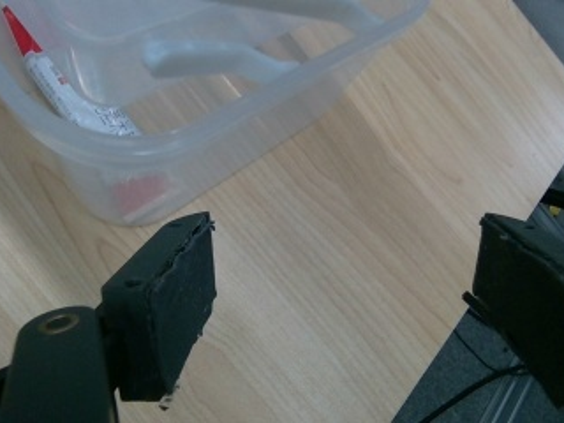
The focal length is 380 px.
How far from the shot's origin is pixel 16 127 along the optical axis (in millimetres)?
200

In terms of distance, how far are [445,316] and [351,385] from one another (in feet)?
0.276

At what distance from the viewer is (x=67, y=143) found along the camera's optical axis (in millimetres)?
114

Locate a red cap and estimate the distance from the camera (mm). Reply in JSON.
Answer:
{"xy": [22, 32], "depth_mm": 194}

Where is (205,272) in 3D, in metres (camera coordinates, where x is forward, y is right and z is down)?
(0.096, -0.018, 0.015)

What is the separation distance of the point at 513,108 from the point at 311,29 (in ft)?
0.683

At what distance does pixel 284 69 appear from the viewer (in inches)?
10.59

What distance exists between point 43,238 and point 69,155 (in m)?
0.092

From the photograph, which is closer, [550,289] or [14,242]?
[550,289]

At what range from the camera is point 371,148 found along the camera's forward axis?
273mm

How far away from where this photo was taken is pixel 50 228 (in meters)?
0.191

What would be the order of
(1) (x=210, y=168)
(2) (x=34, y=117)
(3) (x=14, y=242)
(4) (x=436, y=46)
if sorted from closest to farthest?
(2) (x=34, y=117) < (3) (x=14, y=242) < (1) (x=210, y=168) < (4) (x=436, y=46)

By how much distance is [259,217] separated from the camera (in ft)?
0.752

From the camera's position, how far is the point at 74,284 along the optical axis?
0.186 metres

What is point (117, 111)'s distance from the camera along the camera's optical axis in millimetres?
196

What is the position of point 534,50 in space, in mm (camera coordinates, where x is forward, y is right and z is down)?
(387, 270, -173)

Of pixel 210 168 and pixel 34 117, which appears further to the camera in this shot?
pixel 210 168

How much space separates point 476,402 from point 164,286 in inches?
47.79
